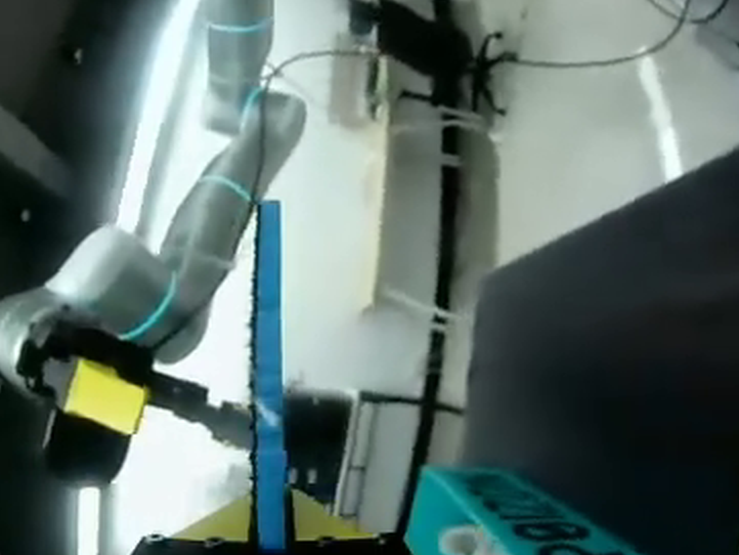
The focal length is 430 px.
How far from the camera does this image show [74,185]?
279.1 centimetres

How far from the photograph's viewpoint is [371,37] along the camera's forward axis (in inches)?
88.46

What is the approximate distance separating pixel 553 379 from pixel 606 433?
155 millimetres

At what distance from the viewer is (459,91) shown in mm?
3019

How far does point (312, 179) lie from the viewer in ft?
10.79

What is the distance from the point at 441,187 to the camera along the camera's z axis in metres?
3.59

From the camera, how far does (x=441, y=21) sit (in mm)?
4016

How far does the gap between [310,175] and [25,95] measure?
7.503ft

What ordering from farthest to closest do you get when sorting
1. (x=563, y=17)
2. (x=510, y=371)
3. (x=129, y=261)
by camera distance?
(x=563, y=17) → (x=510, y=371) → (x=129, y=261)

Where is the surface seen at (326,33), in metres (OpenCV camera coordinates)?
(-0.279, -2.281, 3.580)

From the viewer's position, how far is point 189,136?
10.409 feet

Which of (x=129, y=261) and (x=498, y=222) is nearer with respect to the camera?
(x=129, y=261)

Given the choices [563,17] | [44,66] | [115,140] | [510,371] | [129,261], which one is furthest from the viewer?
[115,140]

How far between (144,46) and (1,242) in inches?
85.96

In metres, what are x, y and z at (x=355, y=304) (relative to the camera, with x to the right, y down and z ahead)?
(-0.103, 0.192, 3.138)

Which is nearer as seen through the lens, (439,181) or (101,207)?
(101,207)

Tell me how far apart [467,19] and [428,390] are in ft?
10.25

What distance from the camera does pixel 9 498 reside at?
84.11 inches

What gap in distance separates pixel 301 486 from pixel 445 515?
7.463 feet

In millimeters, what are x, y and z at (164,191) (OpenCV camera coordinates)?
(-1557, -711, 3065)

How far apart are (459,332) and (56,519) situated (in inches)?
135.19

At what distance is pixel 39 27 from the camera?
6.943 ft

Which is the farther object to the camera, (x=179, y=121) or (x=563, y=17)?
(x=179, y=121)
